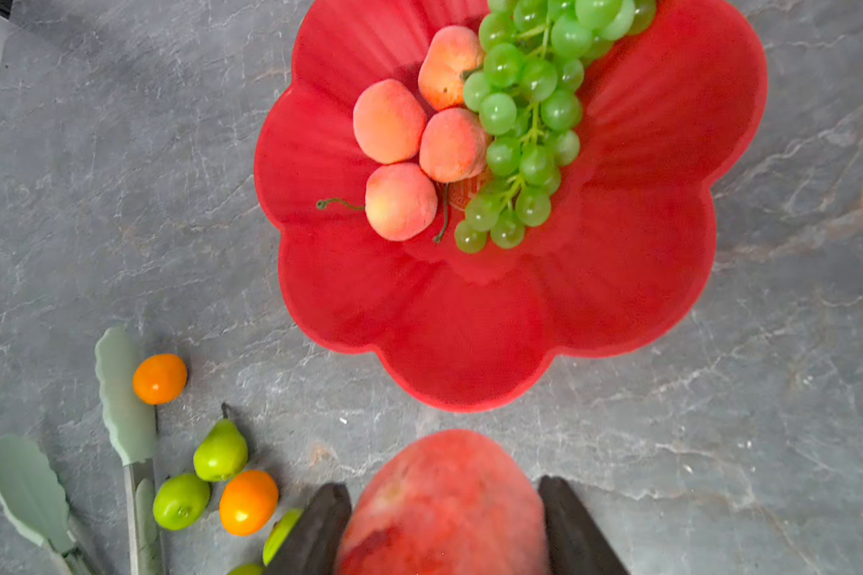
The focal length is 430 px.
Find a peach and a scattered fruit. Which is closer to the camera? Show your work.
Peach: pixel (443, 560), depth ≈ 6.9 cm
Scattered fruit: pixel (249, 495), depth ≈ 25.3 cm
Depths: 6.9 < 25.3
Closer: peach
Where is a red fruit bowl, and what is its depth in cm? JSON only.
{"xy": [464, 321], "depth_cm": 22.8}
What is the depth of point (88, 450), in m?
0.343
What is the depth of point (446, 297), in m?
0.243
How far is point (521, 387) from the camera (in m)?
0.182
